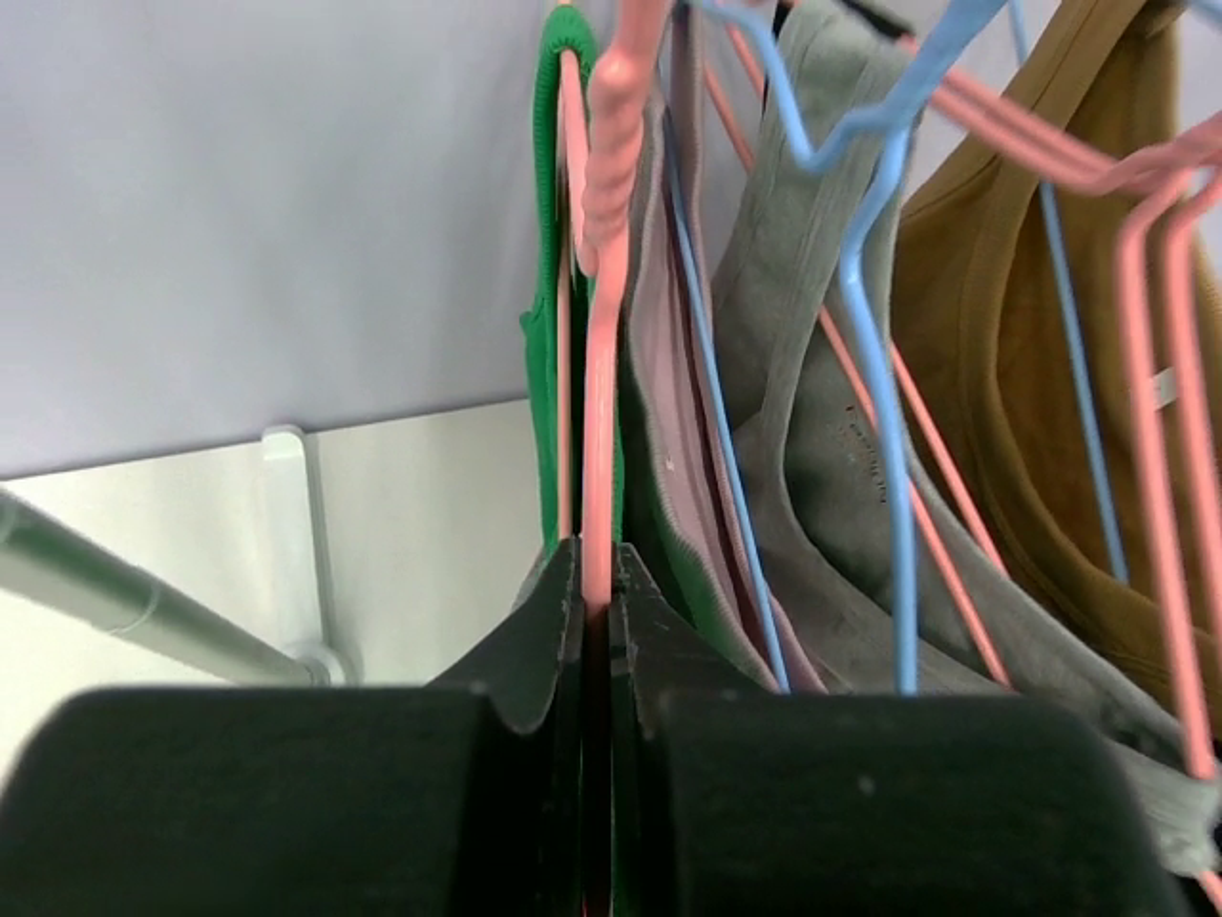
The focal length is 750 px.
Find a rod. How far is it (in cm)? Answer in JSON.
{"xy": [52, 564], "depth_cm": 20.6}
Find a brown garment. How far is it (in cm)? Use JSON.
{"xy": [974, 300], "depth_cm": 32.1}
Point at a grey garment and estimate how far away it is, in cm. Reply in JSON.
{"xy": [804, 438], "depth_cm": 29.9}
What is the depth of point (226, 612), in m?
0.504
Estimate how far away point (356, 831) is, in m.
0.030
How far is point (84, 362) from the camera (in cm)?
43.5
